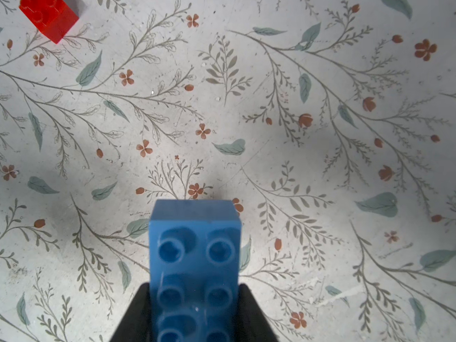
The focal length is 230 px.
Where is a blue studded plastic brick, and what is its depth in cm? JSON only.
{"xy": [193, 228], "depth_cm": 7.7}
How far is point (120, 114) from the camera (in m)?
0.213
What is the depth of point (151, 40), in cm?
21.1
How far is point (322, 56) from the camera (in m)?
0.200
